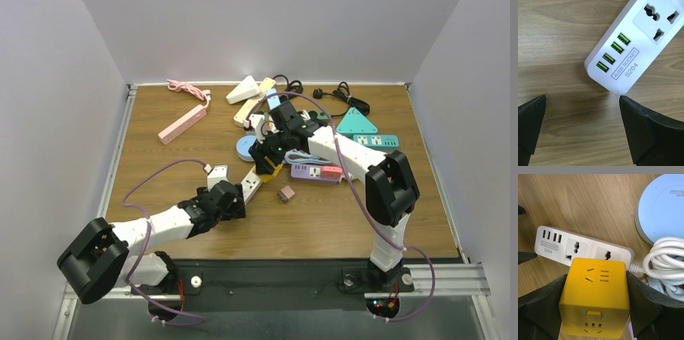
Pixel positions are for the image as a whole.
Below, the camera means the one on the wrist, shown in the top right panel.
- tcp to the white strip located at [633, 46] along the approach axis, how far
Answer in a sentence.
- Projected onto the approach axis, the distance from the fingertips to the white strip located at [633, 46] comes to 25 mm.
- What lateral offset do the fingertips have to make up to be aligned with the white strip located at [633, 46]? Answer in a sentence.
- I need to move sideways to line up with the white strip located at [633, 46], and the move is 48 mm to the right.
